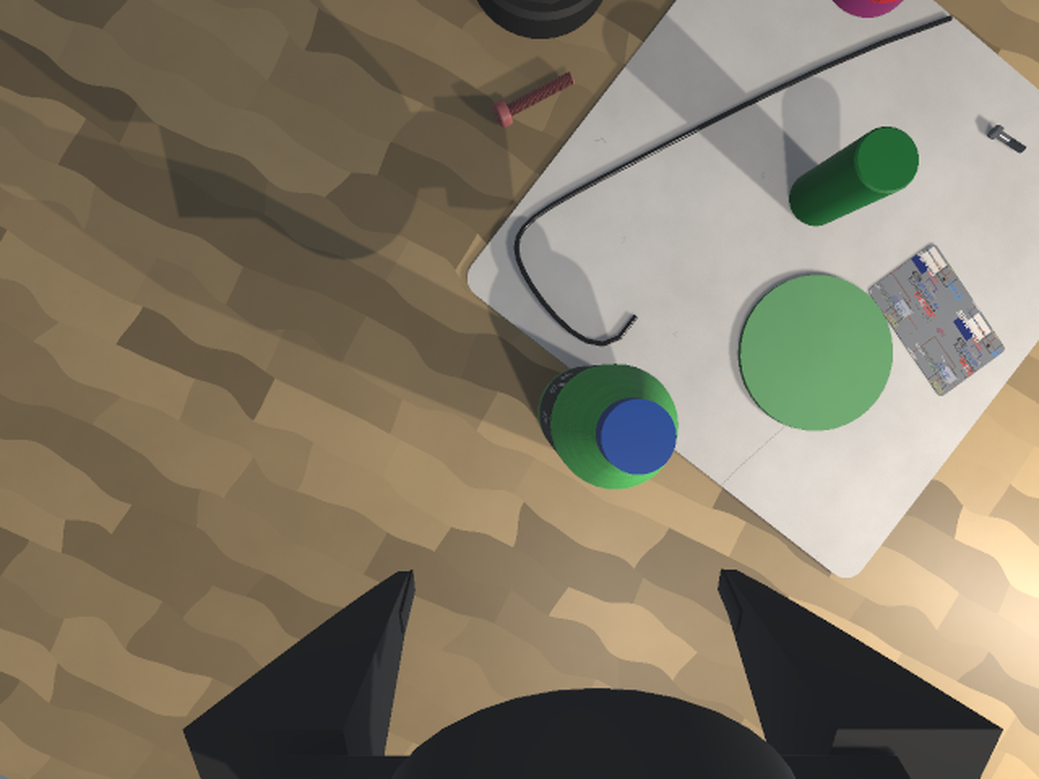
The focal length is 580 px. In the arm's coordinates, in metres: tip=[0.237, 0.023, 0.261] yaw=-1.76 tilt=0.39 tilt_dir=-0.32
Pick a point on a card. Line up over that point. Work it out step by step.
Card: pixel (937, 320)
Where the gripper would land: (526, 462)
Offset right in the picture ~ 0.269 m
Offset up in the picture ~ 0.089 m
Picture right, in the arm's axes = (cos(yaw), sin(yaw)) = (cos(-1.76), sin(-1.76)) = (-0.188, -0.982)
Picture up, in the arm's axes = (-sin(yaw), cos(yaw)) = (0.982, -0.188)
Move = offset right * picture right + offset up * picture up = 0.269 * (-0.188, -0.982) + 0.089 * (0.982, -0.188) = (0.037, -0.281) m
Target = tip + move = (0.237, 0.023) + (0.037, -0.281) = (0.274, -0.258) m
Length of the move = sqrt(0.037**2 + (-0.281)**2) = 0.283 m
Lined up before the move (within 0.02 m)? 0.283 >= 0.02, so no
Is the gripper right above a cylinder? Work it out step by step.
Cylinder: pixel (856, 176)
Where the gripper would land: (526, 462)
Offset right in the picture ~ 0.172 m
Offset up in the picture ~ 0.160 m
Picture right, in the arm's axes = (cos(yaw), sin(yaw)) = (cos(-1.76), sin(-1.76)) = (-0.188, -0.982)
Picture up, in the arm's axes = (-sin(yaw), cos(yaw)) = (0.982, -0.188)
Move = offset right * picture right + offset up * picture up = 0.172 * (-0.188, -0.982) + 0.160 * (0.982, -0.188) = (0.125, -0.199) m
Target = tip + move = (0.237, 0.023) + (0.125, -0.199) = (0.362, -0.176) m
Length of the move = sqrt(0.125**2 + (-0.199)**2) = 0.235 m
Lined up (within 0.02 m)? 0.235 >= 0.02, so no
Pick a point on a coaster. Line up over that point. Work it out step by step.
Coaster: pixel (815, 352)
Where the gripper would land: (526, 462)
Offset right in the picture ~ 0.186 m
Offset up in the picture ~ 0.068 m
Picture right, in the arm's axes = (cos(yaw), sin(yaw)) = (cos(-1.76), sin(-1.76)) = (-0.188, -0.982)
Picture up, in the arm's axes = (-sin(yaw), cos(yaw)) = (0.982, -0.188)
Move = offset right * picture right + offset up * picture up = 0.186 * (-0.188, -0.982) + 0.068 * (0.982, -0.188) = (0.032, -0.195) m
Target = tip + move = (0.237, 0.023) + (0.032, -0.195) = (0.269, -0.172) m
Length of the move = sqrt(0.032**2 + (-0.195)**2) = 0.198 m
Lined up before the move (within 0.02 m)? 0.198 >= 0.02, so no
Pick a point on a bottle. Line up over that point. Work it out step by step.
Bottle: pixel (619, 429)
Where the gripper would land: (526, 462)
Offset right in the picture ~ 0.030 m
Offset up in the picture ~ 0.035 m
Picture right, in the arm's axes = (cos(yaw), sin(yaw)) = (cos(-1.76), sin(-1.76)) = (-0.188, -0.982)
Picture up, in the arm's axes = (-sin(yaw), cos(yaw)) = (0.982, -0.188)
Move = offset right * picture right + offset up * picture up = 0.030 * (-0.188, -0.982) + 0.035 * (0.982, -0.188) = (0.029, -0.036) m
Target = tip + move = (0.237, 0.023) + (0.029, -0.036) = (0.266, -0.013) m
Length of the move = sqrt(0.029**2 + (-0.036)**2) = 0.046 m
Lined up before the move (within 0.02 m)? 0.046 >= 0.02, so no
